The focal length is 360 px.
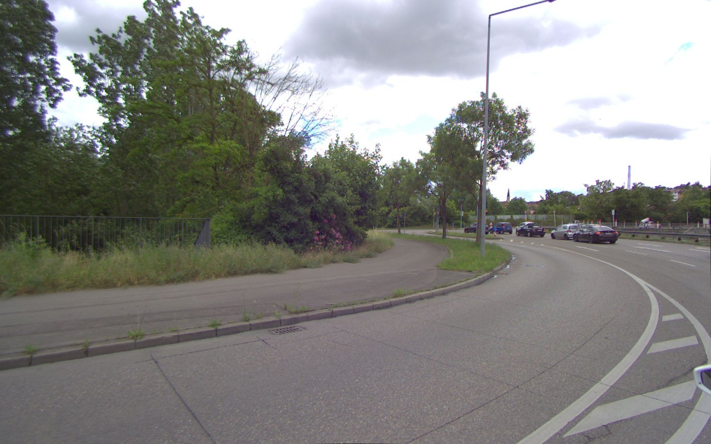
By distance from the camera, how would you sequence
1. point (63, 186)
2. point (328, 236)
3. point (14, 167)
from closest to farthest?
point (328, 236)
point (14, 167)
point (63, 186)

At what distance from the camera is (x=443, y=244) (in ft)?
77.6

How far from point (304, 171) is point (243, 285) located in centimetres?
726

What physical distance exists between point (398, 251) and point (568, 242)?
17987 mm

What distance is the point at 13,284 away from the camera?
6.75 m

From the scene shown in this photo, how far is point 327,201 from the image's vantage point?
47.9ft

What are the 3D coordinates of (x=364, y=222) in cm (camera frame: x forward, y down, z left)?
(1816, -12, -32)

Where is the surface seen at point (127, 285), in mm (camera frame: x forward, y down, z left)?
(7526, 1206, 4761)

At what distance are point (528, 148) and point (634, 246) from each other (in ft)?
31.4

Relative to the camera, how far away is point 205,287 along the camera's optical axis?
759 cm

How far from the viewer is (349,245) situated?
17.2 metres

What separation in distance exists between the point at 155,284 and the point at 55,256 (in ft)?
6.34

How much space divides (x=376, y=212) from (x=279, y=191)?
6819 millimetres

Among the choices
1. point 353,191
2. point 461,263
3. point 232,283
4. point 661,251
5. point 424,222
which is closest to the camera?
point 232,283

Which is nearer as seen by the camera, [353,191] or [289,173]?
[289,173]

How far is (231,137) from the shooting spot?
57.4ft

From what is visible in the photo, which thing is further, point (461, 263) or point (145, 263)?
point (461, 263)

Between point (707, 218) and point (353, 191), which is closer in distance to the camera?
point (353, 191)

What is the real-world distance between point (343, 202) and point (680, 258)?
15.7 meters

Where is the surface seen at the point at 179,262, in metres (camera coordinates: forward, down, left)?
(8.94, 0.89, 4.39)

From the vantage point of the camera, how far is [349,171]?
676 inches

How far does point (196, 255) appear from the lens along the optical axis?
9054 millimetres

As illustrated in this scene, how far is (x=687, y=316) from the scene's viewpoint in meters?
6.37
